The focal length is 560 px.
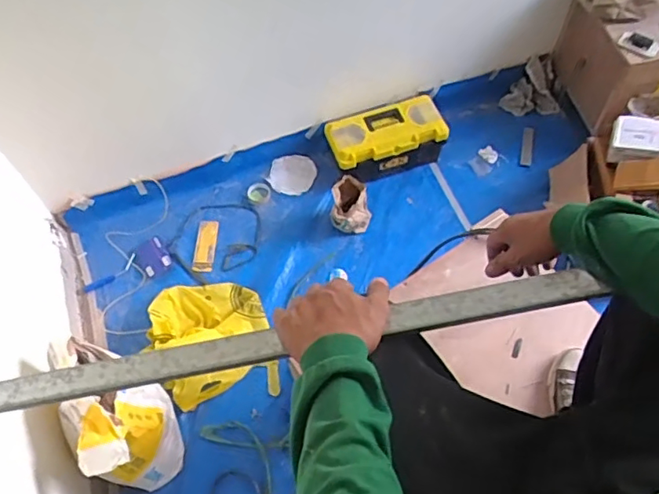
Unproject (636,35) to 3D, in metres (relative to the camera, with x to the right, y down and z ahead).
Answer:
(0.856, -0.589, 1.580)

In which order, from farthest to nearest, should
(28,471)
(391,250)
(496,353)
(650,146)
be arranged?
1. (391,250)
2. (650,146)
3. (28,471)
4. (496,353)

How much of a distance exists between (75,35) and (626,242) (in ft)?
4.820

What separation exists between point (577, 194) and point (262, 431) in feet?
4.012

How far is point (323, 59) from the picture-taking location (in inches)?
63.22

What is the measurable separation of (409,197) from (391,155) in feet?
0.508

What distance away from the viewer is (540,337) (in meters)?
1.061

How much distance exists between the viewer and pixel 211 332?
1.675 m

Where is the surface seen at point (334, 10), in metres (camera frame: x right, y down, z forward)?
(0.012, -0.578, 1.371)

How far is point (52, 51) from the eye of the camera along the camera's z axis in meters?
1.532

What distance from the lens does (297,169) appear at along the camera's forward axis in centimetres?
205.9

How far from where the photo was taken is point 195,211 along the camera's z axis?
6.411ft

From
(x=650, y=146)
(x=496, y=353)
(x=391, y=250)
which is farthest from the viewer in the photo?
(x=391, y=250)

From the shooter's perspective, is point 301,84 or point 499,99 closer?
point 301,84

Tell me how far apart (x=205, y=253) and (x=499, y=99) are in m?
1.166

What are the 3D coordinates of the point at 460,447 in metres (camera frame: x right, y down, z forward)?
(0.124, 0.191, 0.527)

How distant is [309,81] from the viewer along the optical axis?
5.580ft

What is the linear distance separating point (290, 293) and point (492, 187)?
2.510ft

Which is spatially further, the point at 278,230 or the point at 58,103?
the point at 278,230

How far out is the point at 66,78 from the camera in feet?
5.257

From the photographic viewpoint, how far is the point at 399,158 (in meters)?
1.882

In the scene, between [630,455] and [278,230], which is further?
[278,230]

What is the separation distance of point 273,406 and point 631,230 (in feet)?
4.022
